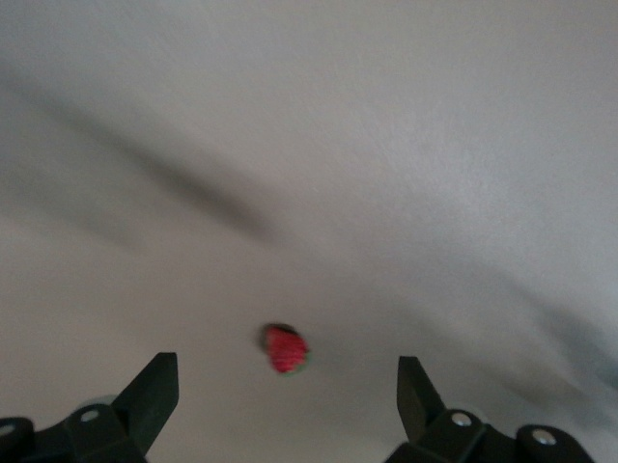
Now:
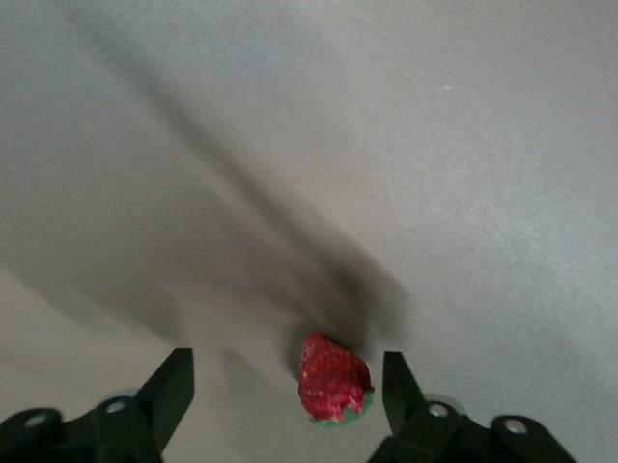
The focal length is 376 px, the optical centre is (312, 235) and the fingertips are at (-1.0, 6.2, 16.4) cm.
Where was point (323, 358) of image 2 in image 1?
[278, 340]
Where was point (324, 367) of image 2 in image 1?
[282, 347]
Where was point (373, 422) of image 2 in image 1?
[317, 370]
